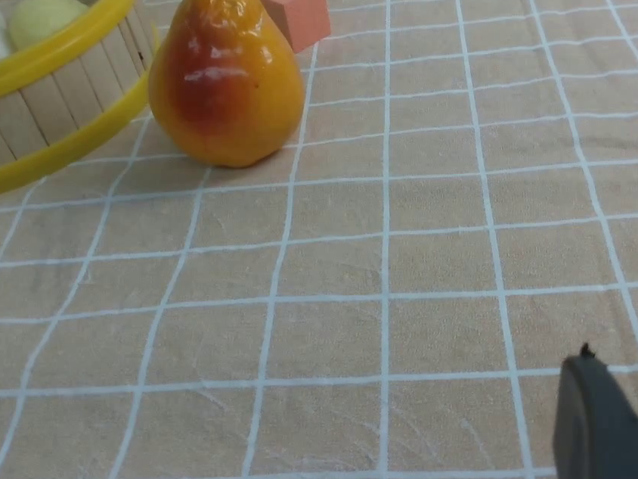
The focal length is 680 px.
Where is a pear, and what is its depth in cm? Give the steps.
Position in the image: (226, 89)
Endpoints: (172, 18), (282, 146)
Apparent size = sqrt((282 - 172)**2 + (146 - 18)**2) = 169 px
Real size ~ 8.0 cm
Distance = focal length * real size / apparent size = 680 * 8.0 / 169 = 32.2 cm
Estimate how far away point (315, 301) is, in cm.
28.9
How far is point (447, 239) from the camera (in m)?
0.305
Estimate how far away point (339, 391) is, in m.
0.255
